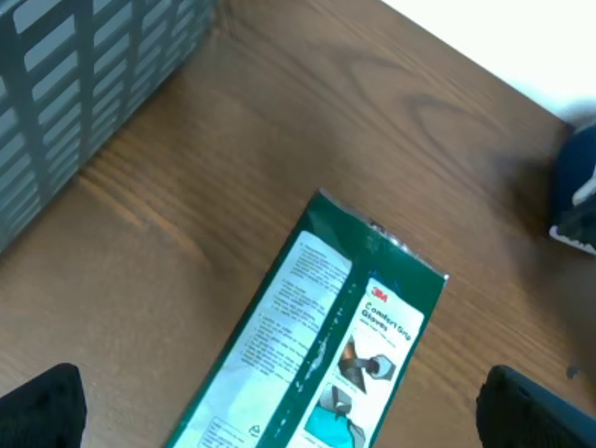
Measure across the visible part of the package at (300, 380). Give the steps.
Physical size ~ 13.7 cm
Opposite edges: (230, 338), (380, 428)
Apparent size = sqrt((380 - 230)**2 + (428 - 338)**2) = 175 px
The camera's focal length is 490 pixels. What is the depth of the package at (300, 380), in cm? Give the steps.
Distance = focal length * physical size / apparent size = 490 * 13.7 / 175 = 38.4 cm
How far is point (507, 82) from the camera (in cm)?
55.5
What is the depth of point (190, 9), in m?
0.307
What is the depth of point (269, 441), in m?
0.349
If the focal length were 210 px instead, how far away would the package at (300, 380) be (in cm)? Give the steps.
Distance = focal length * physical size / apparent size = 210 * 13.7 / 175 = 16.4 cm
